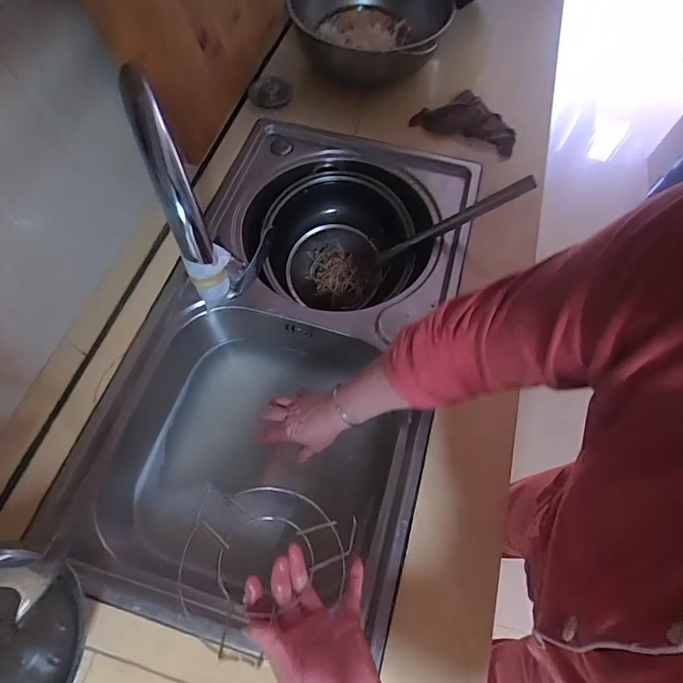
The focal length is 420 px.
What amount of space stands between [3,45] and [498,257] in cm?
66.7

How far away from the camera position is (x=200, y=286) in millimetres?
328

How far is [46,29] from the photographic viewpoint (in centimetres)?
38.9

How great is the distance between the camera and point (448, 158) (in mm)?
755

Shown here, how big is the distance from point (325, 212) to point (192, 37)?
1.156ft

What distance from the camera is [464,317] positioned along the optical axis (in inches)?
14.98

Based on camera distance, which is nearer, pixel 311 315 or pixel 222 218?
pixel 311 315

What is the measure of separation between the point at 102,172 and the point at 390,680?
25.05 inches

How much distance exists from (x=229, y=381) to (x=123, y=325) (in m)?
0.208

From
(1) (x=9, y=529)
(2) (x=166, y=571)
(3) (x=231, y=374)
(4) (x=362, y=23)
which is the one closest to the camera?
(1) (x=9, y=529)

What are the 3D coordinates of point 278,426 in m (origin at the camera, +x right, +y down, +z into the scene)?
(-0.091, 0.123, 0.611)

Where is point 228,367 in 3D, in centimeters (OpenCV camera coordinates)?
(-19.3, 4.4, 72.4)

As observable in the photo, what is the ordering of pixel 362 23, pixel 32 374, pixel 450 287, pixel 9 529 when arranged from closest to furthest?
pixel 9 529 → pixel 32 374 → pixel 450 287 → pixel 362 23

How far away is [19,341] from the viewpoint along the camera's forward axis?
1.548 ft

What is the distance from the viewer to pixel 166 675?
1.400 feet

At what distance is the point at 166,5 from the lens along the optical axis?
47.6 centimetres

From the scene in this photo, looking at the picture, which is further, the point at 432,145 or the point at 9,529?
the point at 432,145

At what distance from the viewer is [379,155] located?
0.753 m

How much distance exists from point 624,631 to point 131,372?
58.7cm

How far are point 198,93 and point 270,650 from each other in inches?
25.82

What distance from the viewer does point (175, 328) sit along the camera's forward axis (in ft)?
2.032

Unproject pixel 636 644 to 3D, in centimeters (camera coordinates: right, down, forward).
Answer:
(15.9, 16.3, 22.8)

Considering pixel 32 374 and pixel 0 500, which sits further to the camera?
pixel 32 374
